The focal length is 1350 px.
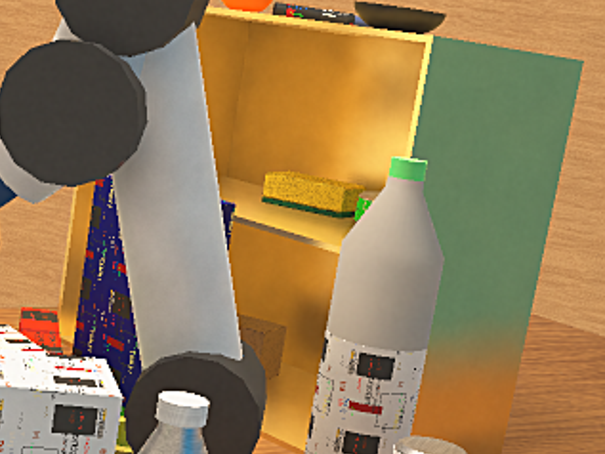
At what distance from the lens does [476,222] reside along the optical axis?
4.345ft

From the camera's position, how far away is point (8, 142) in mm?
968

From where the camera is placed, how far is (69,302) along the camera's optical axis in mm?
1606

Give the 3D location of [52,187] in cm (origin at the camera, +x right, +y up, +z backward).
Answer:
(-19.1, 3.0, -102.0)

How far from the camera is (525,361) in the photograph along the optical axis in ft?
6.402

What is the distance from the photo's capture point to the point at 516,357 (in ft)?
4.674

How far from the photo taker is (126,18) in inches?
38.77

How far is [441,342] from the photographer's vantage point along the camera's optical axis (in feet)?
4.358

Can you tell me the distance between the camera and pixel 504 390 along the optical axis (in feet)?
4.669

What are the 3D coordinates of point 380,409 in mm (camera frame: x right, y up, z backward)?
(66, -154, -1145)

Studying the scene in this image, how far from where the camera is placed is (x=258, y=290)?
1.702m

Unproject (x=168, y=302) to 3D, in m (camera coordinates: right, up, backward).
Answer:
(-0.102, -0.058, -1.030)
